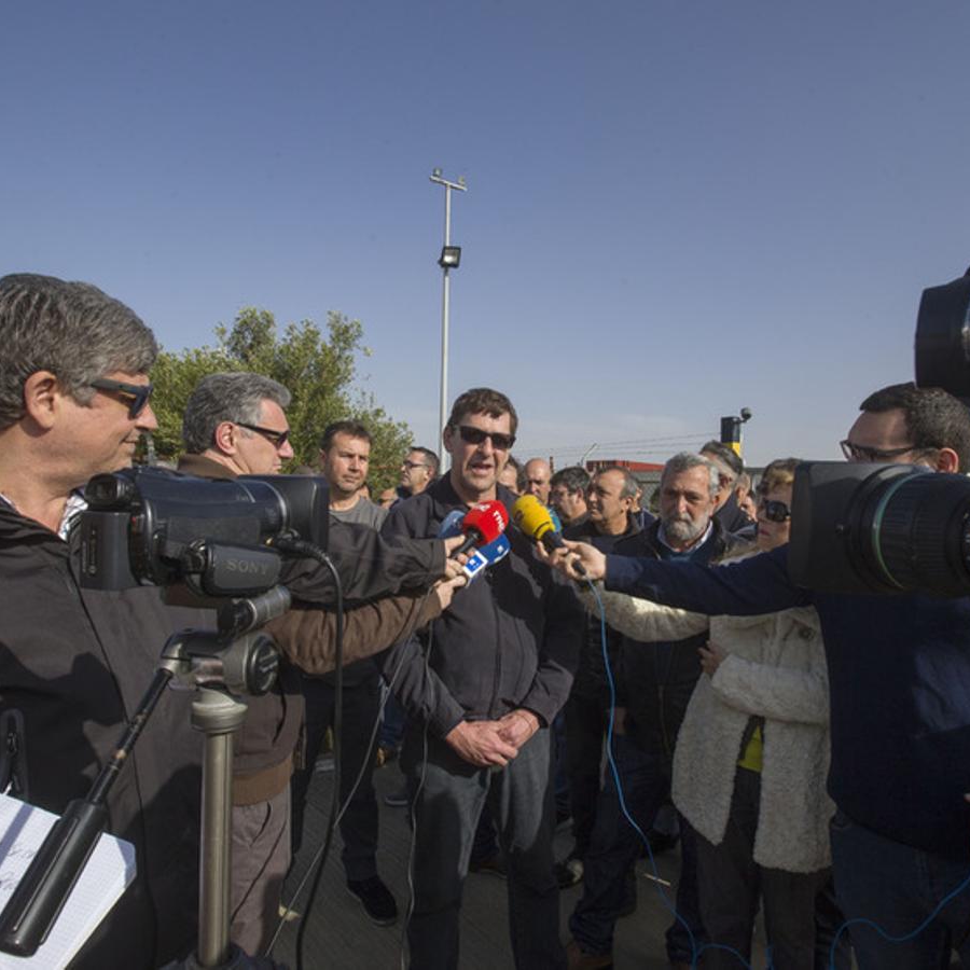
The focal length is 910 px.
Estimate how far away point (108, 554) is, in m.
1.17
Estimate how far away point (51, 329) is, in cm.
147.8
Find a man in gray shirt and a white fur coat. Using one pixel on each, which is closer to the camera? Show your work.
Man in gray shirt: pixel (358, 696), depth ~ 329.8 cm
White fur coat: pixel (724, 710), depth ~ 229.6 cm
Compare the depths: 229.6 < 329.8
Answer: white fur coat
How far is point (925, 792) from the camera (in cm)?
174.8
